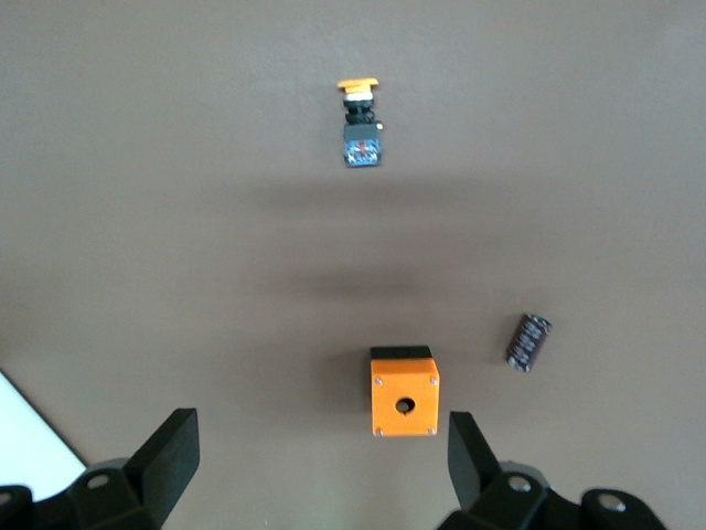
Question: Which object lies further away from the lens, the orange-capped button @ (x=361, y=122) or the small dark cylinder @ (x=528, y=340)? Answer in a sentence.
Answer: The small dark cylinder sits farther back.

